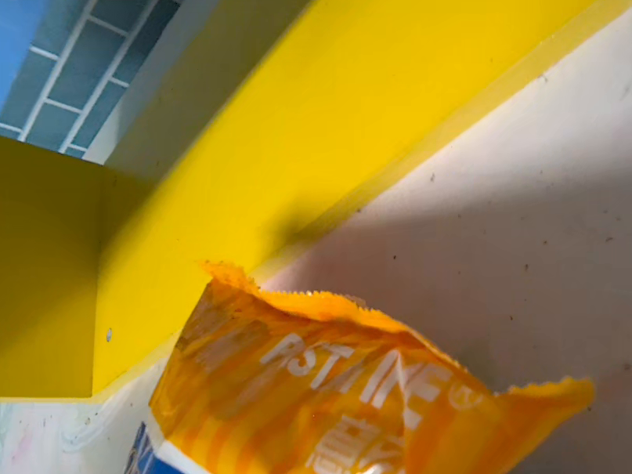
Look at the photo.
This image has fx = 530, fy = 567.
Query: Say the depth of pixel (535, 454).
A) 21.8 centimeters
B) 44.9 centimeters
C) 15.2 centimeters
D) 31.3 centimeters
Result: C
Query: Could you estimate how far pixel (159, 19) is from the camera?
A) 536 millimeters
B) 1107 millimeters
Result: A
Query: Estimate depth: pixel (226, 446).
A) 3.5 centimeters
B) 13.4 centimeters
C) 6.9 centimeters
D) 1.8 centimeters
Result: B
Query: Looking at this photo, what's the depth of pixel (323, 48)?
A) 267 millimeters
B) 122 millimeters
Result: A
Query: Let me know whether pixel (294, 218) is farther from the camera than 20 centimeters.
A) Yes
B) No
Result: A
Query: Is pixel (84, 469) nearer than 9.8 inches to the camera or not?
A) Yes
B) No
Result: B
